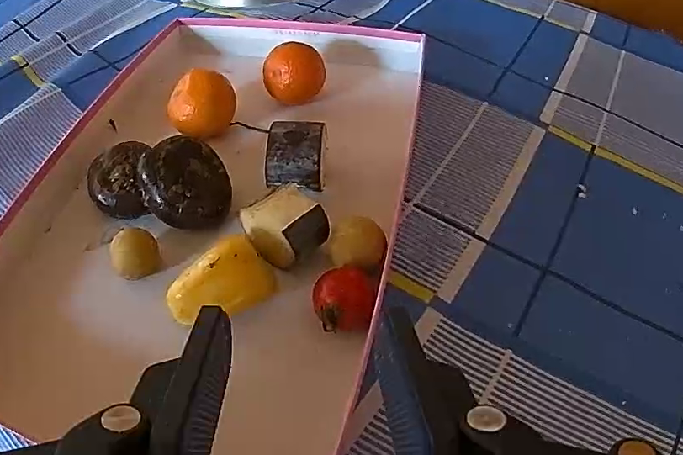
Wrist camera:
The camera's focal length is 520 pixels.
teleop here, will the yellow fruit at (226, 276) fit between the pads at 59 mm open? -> yep
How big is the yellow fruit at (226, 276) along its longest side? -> 45 mm
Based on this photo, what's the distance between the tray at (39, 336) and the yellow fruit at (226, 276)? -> 100 mm
